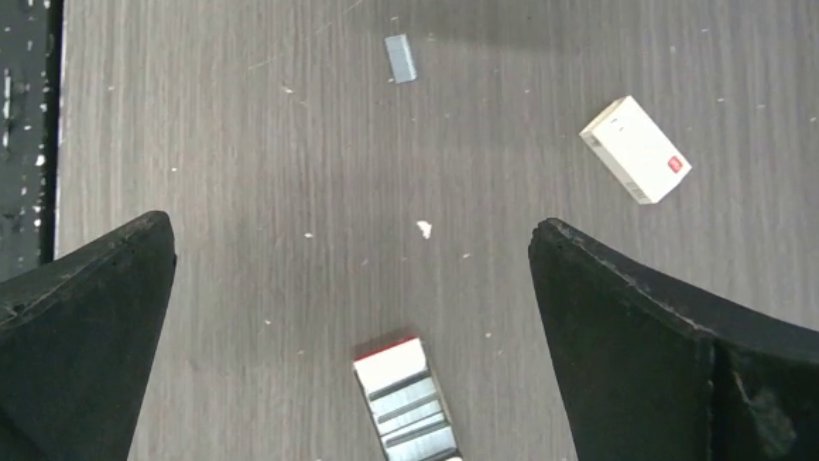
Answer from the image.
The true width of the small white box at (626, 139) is 35 mm.
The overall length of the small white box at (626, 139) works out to 57 mm.
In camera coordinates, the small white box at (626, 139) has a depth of 334 mm.
